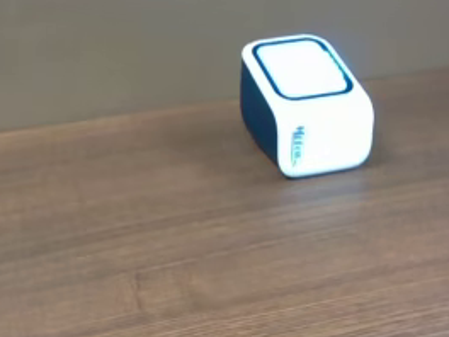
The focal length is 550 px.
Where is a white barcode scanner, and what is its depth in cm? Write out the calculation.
Pixel: (305, 102)
Endpoints: (242, 114), (366, 96)
Size in the image = √((366 − 242)² + (114 − 96)²) = 125 px
True size ≈ 11.2 cm
Distance = focal length × true size / size in the image = 550 × 11.2 / 125 = 49.3 cm
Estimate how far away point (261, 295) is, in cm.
36.4
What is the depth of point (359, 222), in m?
0.425
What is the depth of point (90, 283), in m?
0.385
